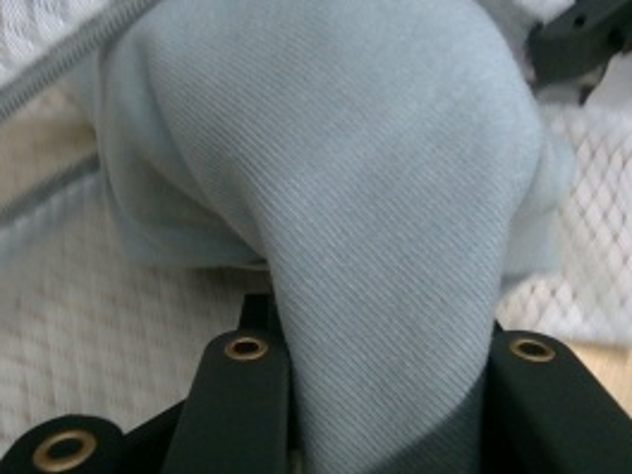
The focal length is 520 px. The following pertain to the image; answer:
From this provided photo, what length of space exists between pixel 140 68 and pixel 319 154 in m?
0.04

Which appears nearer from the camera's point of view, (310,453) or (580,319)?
(310,453)

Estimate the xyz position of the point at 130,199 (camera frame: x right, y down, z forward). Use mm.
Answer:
(-39, -8, 107)

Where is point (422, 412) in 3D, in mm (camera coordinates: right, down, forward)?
(14, 24, 70)

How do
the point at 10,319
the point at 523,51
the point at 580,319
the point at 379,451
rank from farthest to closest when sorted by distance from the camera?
the point at 580,319 → the point at 523,51 → the point at 10,319 → the point at 379,451

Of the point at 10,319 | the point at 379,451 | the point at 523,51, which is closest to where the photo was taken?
the point at 379,451

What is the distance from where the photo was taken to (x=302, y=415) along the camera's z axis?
0.239ft

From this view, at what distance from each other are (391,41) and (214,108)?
0.096 ft

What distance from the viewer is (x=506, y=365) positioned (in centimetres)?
7.1

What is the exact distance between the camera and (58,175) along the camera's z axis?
14.9 cm

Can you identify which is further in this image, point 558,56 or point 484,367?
point 558,56

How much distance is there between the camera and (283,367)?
7.1cm

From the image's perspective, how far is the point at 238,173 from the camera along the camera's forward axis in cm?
7.8

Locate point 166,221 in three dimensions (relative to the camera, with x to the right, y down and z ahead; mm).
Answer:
(-31, -3, 108)

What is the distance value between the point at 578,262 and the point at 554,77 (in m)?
0.07

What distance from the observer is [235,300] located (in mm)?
139

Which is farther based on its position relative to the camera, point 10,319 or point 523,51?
point 523,51

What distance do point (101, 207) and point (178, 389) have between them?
56 millimetres

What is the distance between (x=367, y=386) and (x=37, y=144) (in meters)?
0.14

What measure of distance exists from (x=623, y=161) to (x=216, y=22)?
17.2 centimetres

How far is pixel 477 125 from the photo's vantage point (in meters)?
0.08

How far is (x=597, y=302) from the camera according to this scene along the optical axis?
0.17 m

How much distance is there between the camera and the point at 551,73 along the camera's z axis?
0.466 ft
